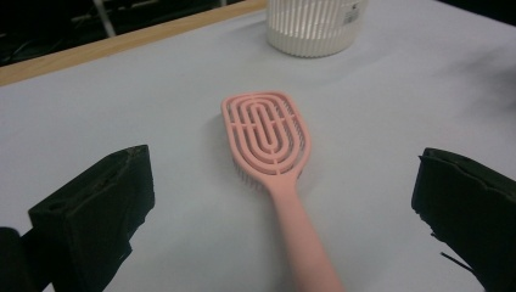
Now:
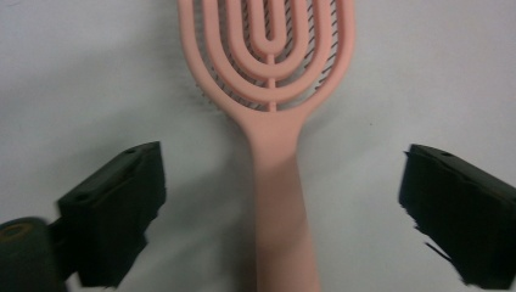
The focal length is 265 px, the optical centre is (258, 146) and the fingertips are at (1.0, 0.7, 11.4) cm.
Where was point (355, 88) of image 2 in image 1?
[327, 167]
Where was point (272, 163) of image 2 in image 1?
[284, 198]
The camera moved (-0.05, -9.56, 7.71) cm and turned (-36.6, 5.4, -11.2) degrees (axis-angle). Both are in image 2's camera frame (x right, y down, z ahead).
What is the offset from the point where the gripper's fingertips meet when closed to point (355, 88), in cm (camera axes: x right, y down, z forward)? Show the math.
Match in image 1: (327, 167)
Lens distortion: small
Corrected for the turn = (327, 167) rotated by (36.6, -5.4, 11.2) degrees = (321, -3)
Parallax in y = -3 - 88 = -91 px
Pixels from centre = -3 - 146 = -149 px
Depth = (focal length * move down - pixels from centre * move ahead) / parallax = (265 * (-9.56) - (-149) * 7.71) / (-91) = (-2533.4 - (-1148.79)) / (-91) = -1384.61 / (-91) = 15.2 cm
Right of the camera = (x - centre x) * depth / focal length = (355 - 258) * 15.2 / 265 = 5.6 cm
Down from the camera = (y - centre y) * depth / focal length = (88 - 146) * 15.2 / 265 = -3.3 cm
Offset = (right, down, depth) - fingertips = (5.6, -3.3, 15.2) - (1.0, 0.7, 11.4) = (4.6, -4.0, 3.8) cm
Between the fingers? no
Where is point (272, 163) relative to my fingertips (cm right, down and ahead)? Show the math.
Match in image 1: (284, 198)
Lens distortion: small
Corrected for the turn = (284, 198) rotated by (36.6, -5.4, 11.2) degrees = (266, 23)
Parallax in y = 23 - 163 = -140 px
Pixels from centre = 23 - 146 = -123 px
Depth = (focal length * move down - pixels from centre * move ahead) / parallax = (265 * (-9.56) - (-123) * 7.71) / (-140) = (-2533.4 - (-948.33)) / (-140) = -1585.07 / (-140) = 11.3 cm
Right of the camera = (x - centre x) * depth / focal length = (272 - 258) * 11.3 / 265 = 0.6 cm
Down from the camera = (y - centre y) * depth / focal length = (163 - 146) * 11.3 / 265 = 0.7 cm
Offset = (right, down, depth) - fingertips = (0.6, 0.7, 11.3) - (1.0, 0.7, 11.4) = (-0.4, 0.0, -0.1) cm
Between the fingers? yes
